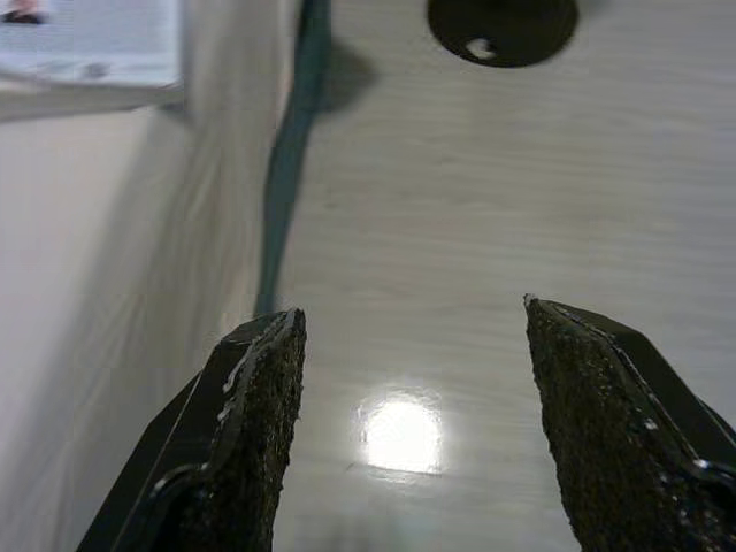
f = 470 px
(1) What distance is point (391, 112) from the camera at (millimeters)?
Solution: 918 mm.
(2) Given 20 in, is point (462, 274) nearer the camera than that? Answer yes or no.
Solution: No.
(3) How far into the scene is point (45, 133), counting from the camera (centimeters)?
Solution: 31.6 cm.
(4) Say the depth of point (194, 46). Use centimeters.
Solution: 38.7 cm.
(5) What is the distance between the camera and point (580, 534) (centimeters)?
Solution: 7.8 cm.
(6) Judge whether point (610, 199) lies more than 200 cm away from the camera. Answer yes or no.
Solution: No.
